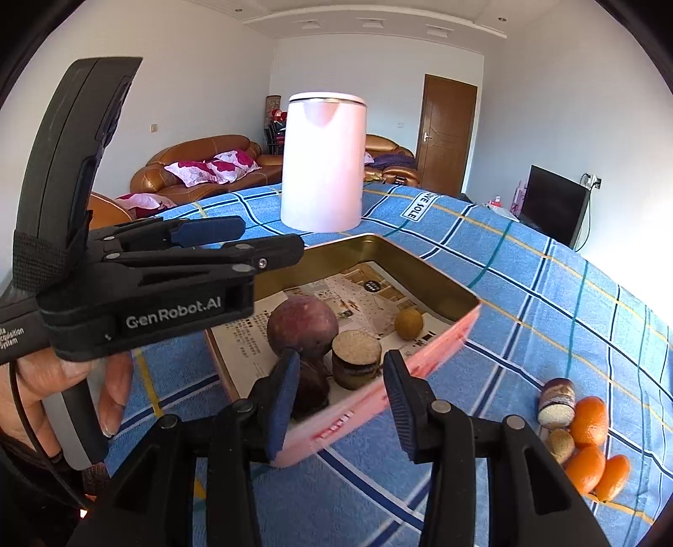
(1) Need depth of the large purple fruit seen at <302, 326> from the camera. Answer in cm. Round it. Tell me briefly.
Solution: The large purple fruit seen at <302, 326> lies at roughly 16cm from the camera.
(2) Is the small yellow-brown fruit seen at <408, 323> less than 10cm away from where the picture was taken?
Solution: No
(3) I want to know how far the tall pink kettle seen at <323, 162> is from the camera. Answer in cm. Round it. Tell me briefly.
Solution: The tall pink kettle seen at <323, 162> lies at roughly 33cm from the camera.
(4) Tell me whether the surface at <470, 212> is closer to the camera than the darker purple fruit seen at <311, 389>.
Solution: No
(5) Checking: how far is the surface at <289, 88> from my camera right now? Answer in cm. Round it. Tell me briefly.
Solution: The z-distance from the camera to the surface at <289, 88> is 330cm.
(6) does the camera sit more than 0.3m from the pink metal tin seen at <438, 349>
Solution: No
